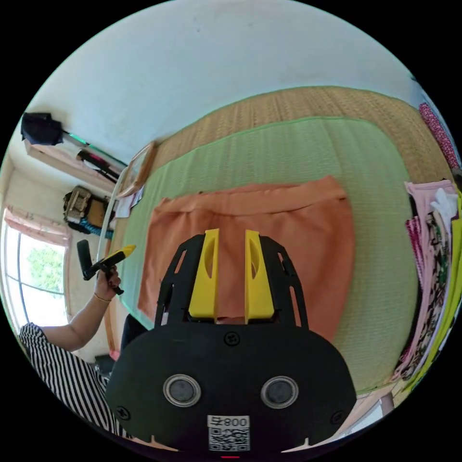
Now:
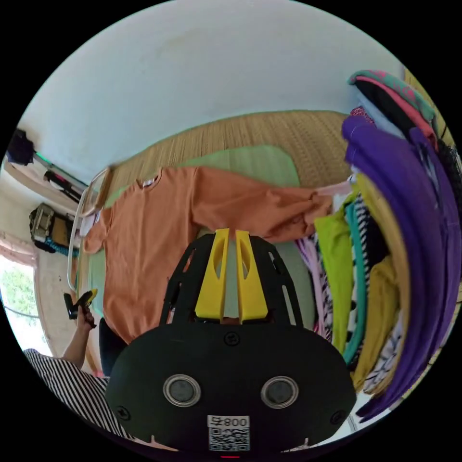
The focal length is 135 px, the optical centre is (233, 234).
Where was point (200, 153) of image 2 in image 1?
[279, 118]
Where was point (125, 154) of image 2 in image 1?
[172, 128]
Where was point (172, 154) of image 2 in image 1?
[236, 120]
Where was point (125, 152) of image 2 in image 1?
[172, 125]
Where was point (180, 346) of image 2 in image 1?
on the gripper
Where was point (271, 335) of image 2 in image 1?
on the gripper
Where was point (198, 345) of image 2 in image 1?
on the gripper
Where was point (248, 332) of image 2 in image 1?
on the gripper
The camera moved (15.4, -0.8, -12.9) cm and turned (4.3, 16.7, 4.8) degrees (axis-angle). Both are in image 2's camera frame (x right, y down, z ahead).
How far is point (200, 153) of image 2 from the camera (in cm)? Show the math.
Match in image 1: (279, 118)
Lens distortion: too large to triangulate
Estimated depth ≈ 50.4 cm
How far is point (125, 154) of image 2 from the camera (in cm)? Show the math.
Match in image 1: (172, 128)
Lens distortion: too large to triangulate
Estimated depth ≈ 64.4 cm
